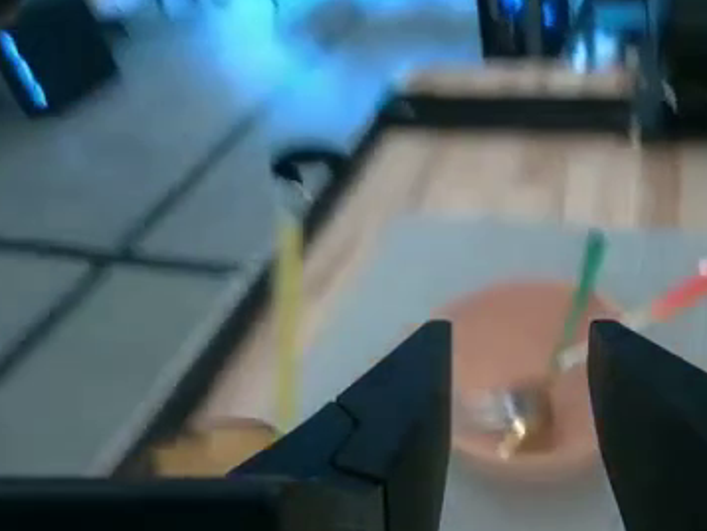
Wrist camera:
The depth of the spot at column 101, row 76 is three hundred fifty-five centimetres.
Between the spot at column 94, row 62 and the spot at column 238, row 141, the one closer to the camera is the spot at column 238, row 141.
Comparing how far the spot at column 541, row 167 and the spot at column 141, row 137 are from the camera, the farther is the spot at column 141, row 137.
